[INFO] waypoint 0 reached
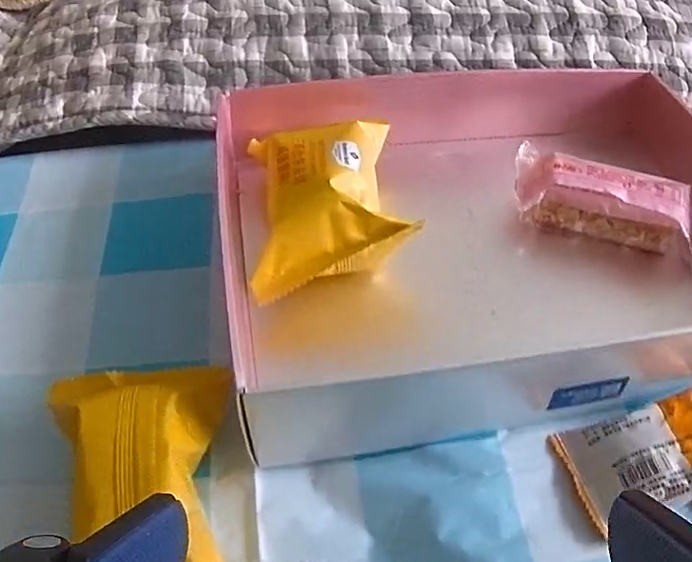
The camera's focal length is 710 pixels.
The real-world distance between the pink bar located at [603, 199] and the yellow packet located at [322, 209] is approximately 13.4 cm.
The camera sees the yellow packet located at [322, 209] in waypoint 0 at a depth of 29.1 cm.
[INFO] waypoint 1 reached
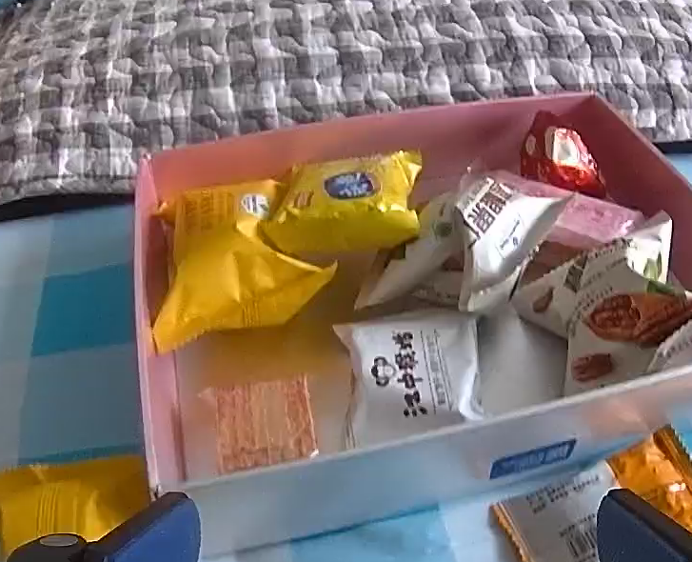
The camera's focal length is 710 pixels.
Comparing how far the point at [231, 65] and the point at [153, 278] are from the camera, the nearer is the point at [153, 278].
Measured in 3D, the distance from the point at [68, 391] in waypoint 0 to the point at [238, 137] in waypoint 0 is 17.4 cm.
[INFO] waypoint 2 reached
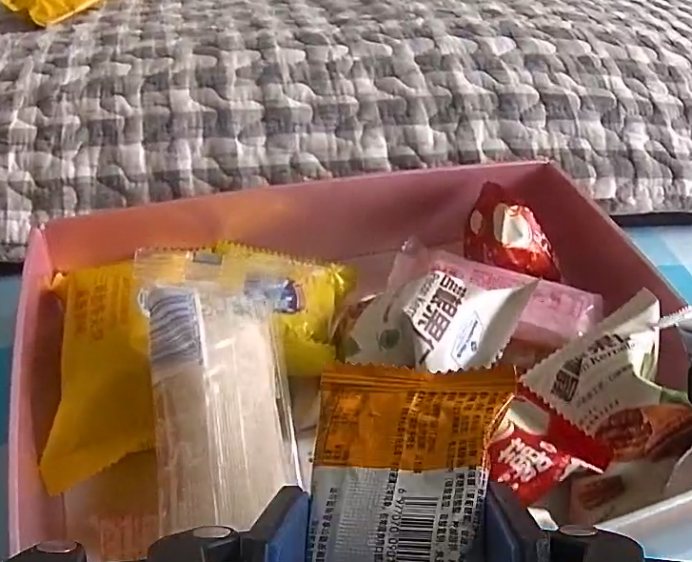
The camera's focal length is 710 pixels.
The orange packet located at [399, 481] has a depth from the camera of 14.3 cm.
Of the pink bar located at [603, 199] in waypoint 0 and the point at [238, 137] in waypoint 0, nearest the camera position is the pink bar located at [603, 199] in waypoint 0.
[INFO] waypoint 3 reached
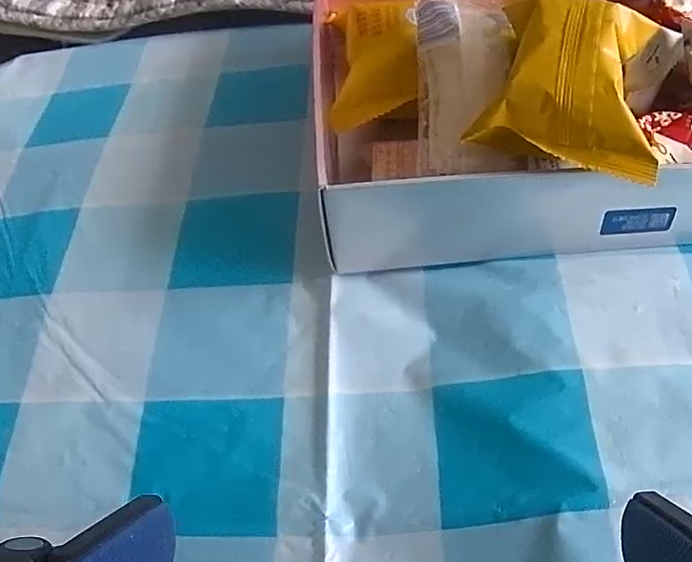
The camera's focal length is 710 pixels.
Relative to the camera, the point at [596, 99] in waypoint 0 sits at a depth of 39.0 cm.
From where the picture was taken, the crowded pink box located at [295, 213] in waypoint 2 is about 32.3 cm away.
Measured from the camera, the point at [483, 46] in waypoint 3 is 29.4 cm away.
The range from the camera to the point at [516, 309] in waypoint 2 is 25.5 cm.
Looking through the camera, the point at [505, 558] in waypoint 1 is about 22.4 cm away.
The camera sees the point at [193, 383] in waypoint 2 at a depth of 20.7 cm.
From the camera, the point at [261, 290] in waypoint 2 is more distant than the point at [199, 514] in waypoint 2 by 8.1 cm.
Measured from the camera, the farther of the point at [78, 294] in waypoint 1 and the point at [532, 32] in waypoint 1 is the point at [532, 32] in waypoint 1.
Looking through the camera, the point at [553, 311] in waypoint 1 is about 27.9 cm away.
